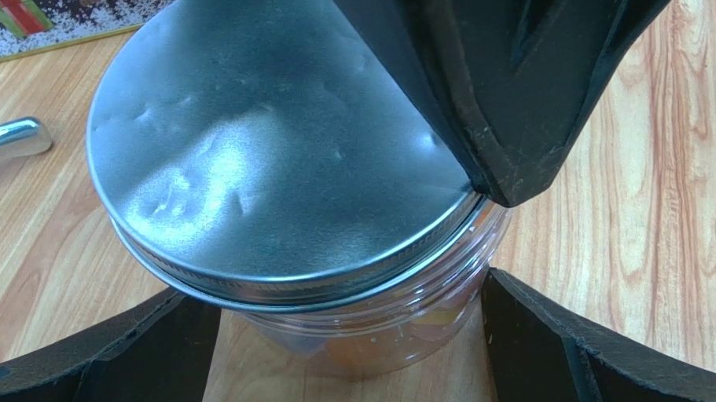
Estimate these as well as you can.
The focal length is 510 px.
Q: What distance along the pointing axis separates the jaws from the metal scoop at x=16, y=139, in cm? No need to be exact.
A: In the pointing direction, the distance still to close between the jaws and the metal scoop at x=16, y=139 is 6 centimetres.
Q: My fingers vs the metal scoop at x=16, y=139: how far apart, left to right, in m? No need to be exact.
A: Compared with the fingertips, the metal scoop at x=16, y=139 sits off to the side by 0.13 metres left.
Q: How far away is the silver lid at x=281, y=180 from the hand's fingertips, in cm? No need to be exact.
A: The silver lid at x=281, y=180 lies roughly 7 centimetres from the fingertips.
